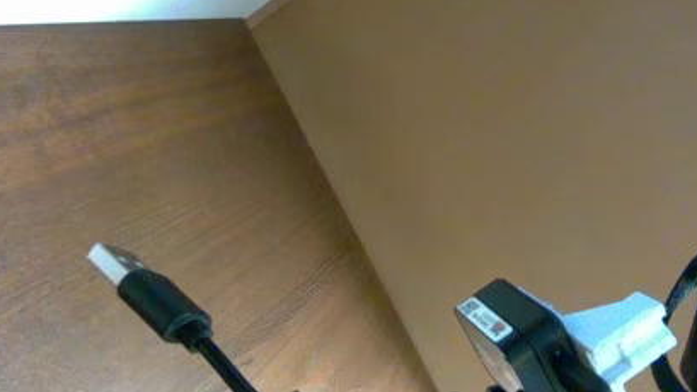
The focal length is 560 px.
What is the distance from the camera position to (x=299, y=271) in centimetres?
77.1

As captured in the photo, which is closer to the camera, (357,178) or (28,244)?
(28,244)

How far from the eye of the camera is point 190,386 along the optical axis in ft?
1.771

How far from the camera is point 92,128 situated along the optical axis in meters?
0.569

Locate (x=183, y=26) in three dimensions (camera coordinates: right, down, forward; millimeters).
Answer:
(-227, -232, 771)

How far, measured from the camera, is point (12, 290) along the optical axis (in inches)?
17.07

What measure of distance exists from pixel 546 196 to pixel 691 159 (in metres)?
0.186

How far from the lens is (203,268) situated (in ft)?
2.036

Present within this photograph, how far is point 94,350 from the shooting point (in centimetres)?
47.1

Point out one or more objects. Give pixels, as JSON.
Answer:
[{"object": "USB plug", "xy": [116, 263]}]

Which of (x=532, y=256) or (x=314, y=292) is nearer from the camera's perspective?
(x=314, y=292)

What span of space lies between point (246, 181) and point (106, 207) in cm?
23.4

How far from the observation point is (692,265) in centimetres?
22.0

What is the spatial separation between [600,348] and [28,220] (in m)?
0.463

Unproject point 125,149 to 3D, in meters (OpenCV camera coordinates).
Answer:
(-0.241, -0.050, 0.596)

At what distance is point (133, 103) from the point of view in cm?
63.3

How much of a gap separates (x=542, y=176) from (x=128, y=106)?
0.565 metres
